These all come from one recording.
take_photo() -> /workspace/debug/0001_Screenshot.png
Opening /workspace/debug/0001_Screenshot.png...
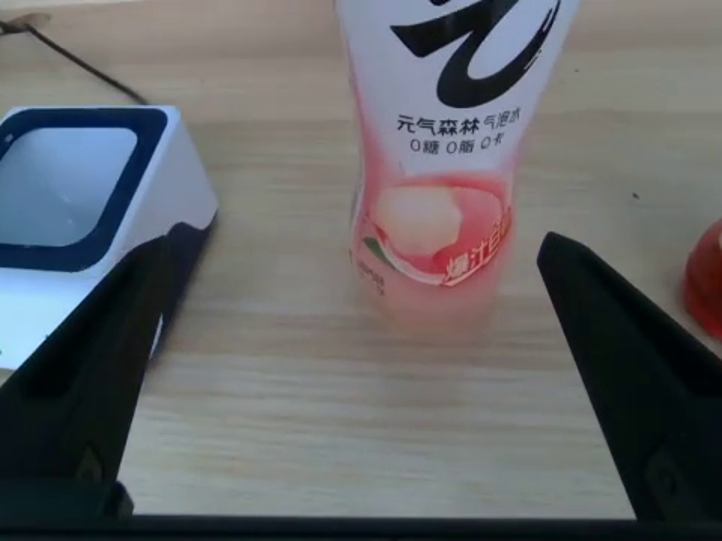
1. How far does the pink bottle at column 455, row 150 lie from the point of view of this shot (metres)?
Estimated at 0.144 m.
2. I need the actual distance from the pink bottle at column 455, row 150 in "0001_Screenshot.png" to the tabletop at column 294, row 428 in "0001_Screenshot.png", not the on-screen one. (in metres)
It's about 0.118 m.
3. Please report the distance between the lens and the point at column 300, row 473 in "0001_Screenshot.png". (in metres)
Its depth is about 0.178 m.
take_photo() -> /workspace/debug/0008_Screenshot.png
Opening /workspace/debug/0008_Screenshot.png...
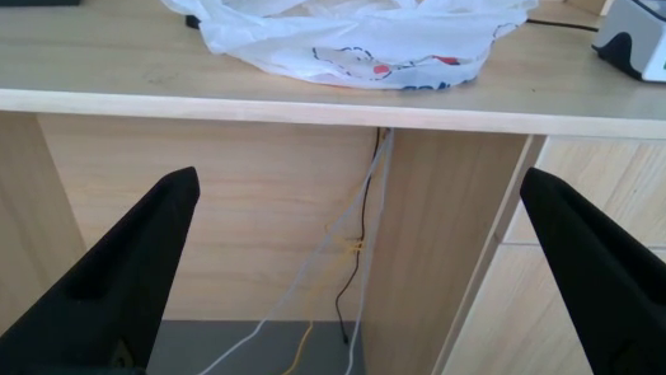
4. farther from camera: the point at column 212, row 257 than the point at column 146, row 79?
yes
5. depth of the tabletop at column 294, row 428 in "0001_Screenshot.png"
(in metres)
It's 0.189 m away.
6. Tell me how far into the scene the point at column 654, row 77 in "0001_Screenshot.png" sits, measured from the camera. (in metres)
0.335 m from the camera.
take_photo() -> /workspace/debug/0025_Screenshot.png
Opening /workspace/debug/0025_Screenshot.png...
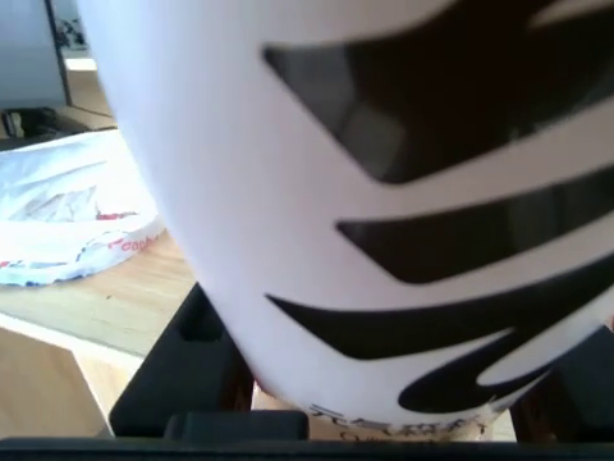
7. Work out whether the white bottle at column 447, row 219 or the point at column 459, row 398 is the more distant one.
Probably the point at column 459, row 398.
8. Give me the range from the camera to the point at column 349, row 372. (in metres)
That's 0.064 m.
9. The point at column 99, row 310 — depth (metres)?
Approximately 0.420 m.
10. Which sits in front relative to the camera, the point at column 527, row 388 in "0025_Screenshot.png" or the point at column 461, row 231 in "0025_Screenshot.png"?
The point at column 461, row 231 in "0025_Screenshot.png" is closest.
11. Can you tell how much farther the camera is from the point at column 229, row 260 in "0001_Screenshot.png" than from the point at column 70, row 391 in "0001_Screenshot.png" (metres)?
It's 0.172 m deeper.
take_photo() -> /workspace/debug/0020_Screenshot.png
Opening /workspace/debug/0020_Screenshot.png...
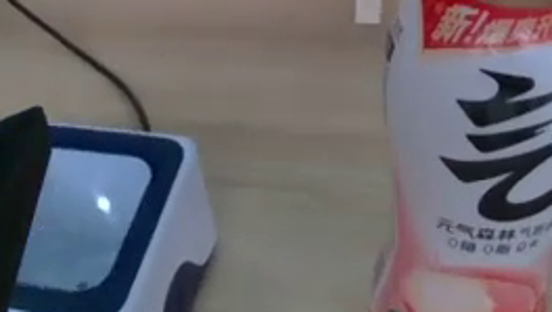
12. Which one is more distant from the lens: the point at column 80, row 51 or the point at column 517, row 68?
The point at column 80, row 51 is deeper.
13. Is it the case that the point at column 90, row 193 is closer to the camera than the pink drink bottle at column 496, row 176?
no
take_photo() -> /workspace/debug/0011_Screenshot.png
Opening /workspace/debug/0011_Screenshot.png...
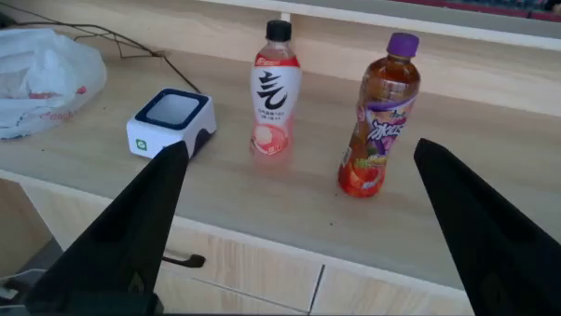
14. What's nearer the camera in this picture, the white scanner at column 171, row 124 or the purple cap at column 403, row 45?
The purple cap, I think.
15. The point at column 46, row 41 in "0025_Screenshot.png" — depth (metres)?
The depth is 0.749 m.
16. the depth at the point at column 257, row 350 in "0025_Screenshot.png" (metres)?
Somewhere near 0.072 m.
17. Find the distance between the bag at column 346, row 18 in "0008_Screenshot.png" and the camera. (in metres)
The bag at column 346, row 18 in "0008_Screenshot.png" sits about 0.335 m away.
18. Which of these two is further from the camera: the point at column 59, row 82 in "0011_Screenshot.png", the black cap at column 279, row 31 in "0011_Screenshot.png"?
That's the point at column 59, row 82 in "0011_Screenshot.png".
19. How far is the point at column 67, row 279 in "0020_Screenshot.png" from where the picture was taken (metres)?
Estimated at 0.257 m.
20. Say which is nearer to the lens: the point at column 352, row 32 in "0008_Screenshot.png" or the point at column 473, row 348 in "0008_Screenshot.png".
Going with the point at column 352, row 32 in "0008_Screenshot.png".
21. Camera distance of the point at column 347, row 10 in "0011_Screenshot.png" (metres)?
0.547 m.
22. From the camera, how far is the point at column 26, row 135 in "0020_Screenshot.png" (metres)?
Roughly 0.108 m.
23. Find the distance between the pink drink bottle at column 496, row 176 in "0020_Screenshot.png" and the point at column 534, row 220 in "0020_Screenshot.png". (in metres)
approx 0.025 m
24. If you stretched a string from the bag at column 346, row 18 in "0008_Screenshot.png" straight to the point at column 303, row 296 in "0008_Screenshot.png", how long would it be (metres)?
Best guess: 0.936 m.
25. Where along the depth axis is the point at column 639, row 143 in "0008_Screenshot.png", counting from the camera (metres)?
It's roughly 0.370 m from the lens.
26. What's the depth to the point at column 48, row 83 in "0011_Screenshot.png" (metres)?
Depth: 0.510 m.
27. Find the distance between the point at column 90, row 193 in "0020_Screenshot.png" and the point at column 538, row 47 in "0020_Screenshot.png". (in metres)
Estimated: 0.190 m.
